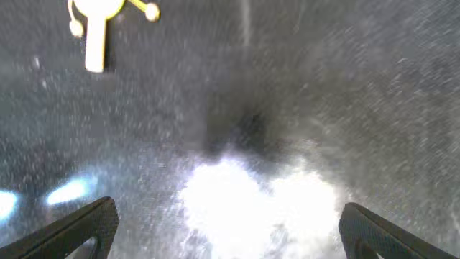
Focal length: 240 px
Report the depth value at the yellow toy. I'd estimate 22.6 centimetres.
